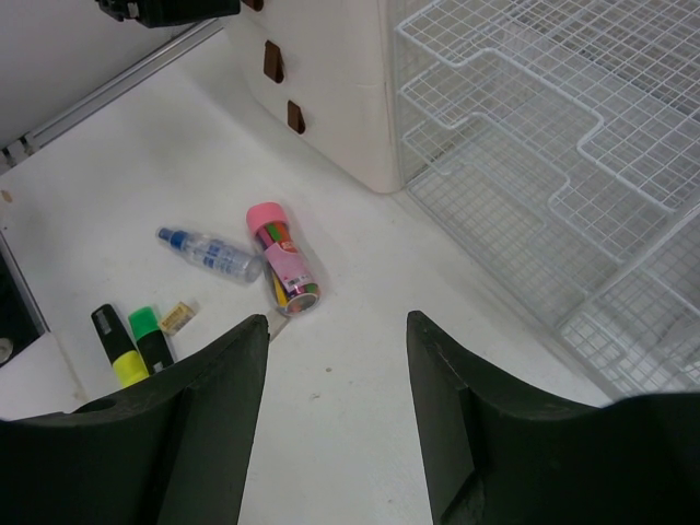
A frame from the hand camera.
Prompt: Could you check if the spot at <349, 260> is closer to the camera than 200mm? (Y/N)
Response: N

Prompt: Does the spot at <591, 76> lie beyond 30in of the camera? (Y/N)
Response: N

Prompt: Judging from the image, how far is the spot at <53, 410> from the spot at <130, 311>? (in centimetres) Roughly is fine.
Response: I'd say 12cm.

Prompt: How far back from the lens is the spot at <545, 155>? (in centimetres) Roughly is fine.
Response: Depth: 48cm.

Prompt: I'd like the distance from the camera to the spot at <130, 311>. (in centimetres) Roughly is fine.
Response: The depth is 47cm.

